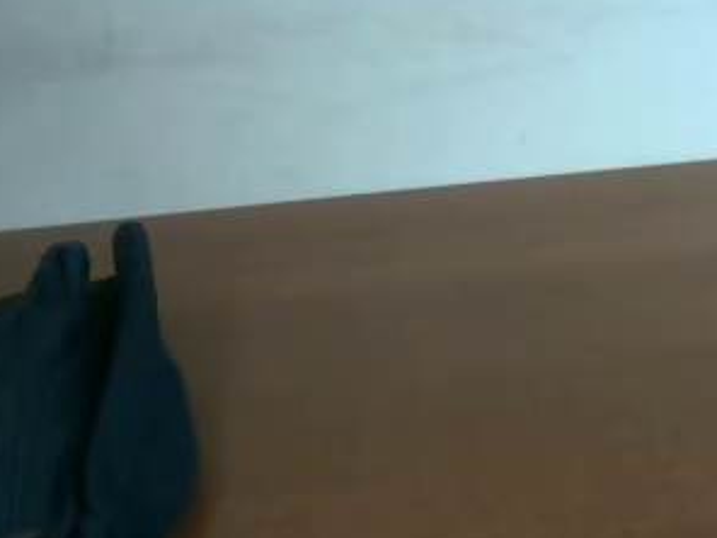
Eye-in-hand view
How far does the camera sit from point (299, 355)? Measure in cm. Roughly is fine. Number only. 44
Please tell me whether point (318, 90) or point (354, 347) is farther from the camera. point (318, 90)
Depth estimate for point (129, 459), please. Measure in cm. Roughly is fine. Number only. 34
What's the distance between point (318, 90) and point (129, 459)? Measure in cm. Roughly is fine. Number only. 34
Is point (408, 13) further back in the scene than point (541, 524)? yes
